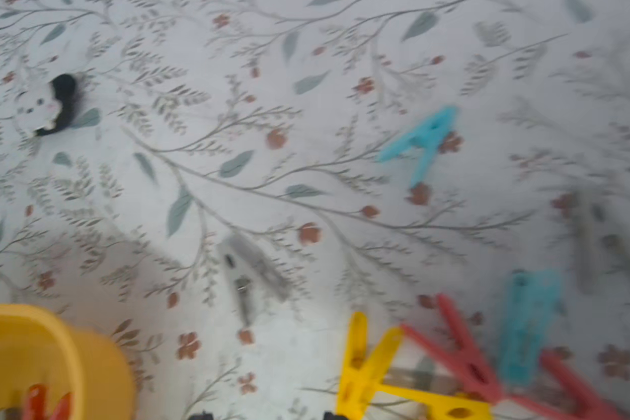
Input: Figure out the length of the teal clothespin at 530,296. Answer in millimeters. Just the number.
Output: 61
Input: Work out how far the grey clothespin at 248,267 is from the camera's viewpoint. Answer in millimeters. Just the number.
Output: 229
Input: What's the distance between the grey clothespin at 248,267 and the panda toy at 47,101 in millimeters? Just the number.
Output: 217
